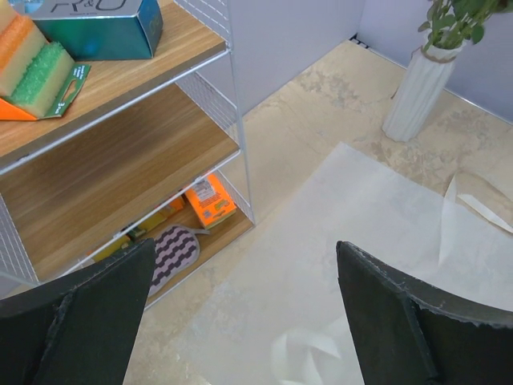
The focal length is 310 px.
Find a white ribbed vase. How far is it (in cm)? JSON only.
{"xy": [426, 76], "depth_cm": 59.4}
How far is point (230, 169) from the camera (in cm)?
72.1
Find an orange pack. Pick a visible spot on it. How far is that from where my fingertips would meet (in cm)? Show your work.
Where the fingertips would meet: pixel (244, 246), depth ≈ 14.8 cm
Orange pack: pixel (212, 204), depth ≈ 60.8 cm
Ahead = object depth - fingertip depth = 60.8 - 14.8 = 46.0 cm
Right of the fingertips ≈ -8.7 cm
Down from the fingertips ≈ -0.5 cm
Total distance = √(ahead² + right² + down²) = √(46.0² + (-8.7)² + (-0.5)²) = 46.8 cm
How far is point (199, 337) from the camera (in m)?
0.55
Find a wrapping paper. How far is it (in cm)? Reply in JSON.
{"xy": [271, 326], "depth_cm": 55.2}
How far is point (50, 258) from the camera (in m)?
0.36
